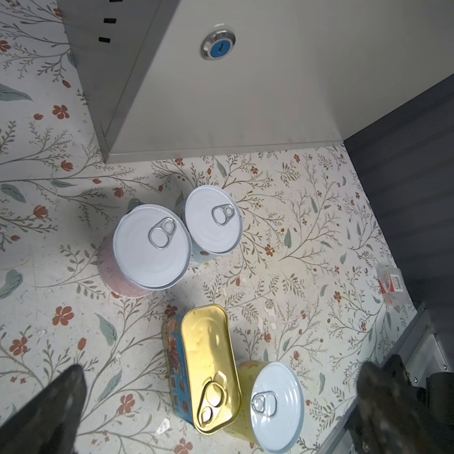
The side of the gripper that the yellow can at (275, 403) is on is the right.
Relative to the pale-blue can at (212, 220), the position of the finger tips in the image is lower.
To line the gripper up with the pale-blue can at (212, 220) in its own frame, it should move 5 millimetres left and 45 millimetres down.
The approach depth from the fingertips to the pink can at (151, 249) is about 152 millimetres.
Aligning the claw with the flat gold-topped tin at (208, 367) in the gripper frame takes 9 millimetres left and 142 millimetres down.
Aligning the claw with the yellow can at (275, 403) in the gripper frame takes 58 millimetres right and 188 millimetres down.
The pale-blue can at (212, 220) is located 210 millimetres from the end effector's fingertips.
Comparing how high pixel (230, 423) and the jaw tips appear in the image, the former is lower.
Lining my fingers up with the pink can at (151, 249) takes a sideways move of 60 millimetres left.
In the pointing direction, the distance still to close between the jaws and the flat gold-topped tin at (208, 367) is 112 millimetres.
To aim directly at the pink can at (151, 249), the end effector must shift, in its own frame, down.
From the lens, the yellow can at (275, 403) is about 275 millimetres away.
